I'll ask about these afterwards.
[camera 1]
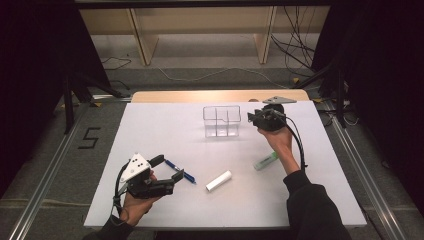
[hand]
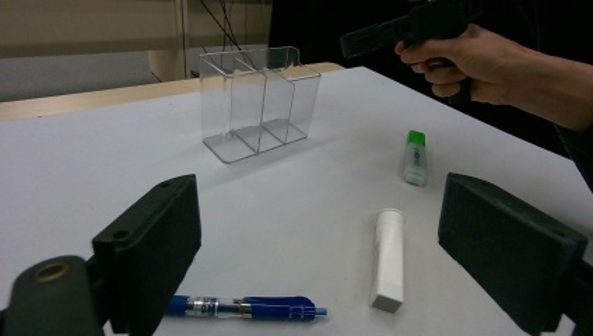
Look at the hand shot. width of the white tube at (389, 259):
0.8 in.
